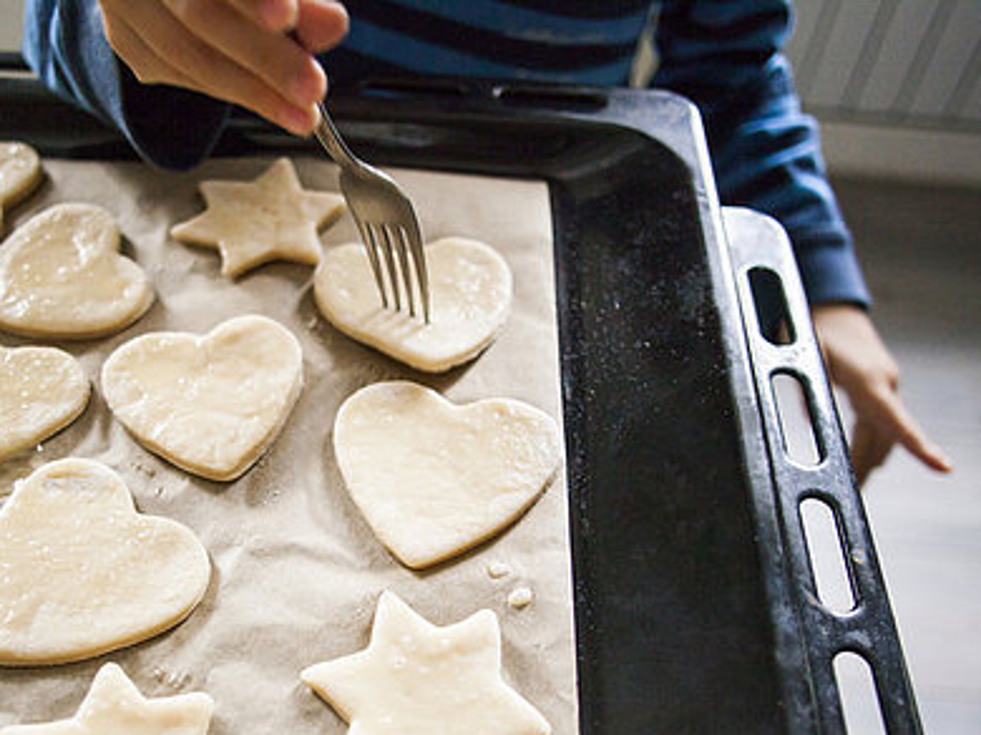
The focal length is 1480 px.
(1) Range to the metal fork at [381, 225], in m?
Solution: 0.458
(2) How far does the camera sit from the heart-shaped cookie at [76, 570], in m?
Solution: 0.409
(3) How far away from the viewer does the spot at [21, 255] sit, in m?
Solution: 0.475
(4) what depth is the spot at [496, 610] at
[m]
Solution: 0.403
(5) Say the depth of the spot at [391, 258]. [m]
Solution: 0.452
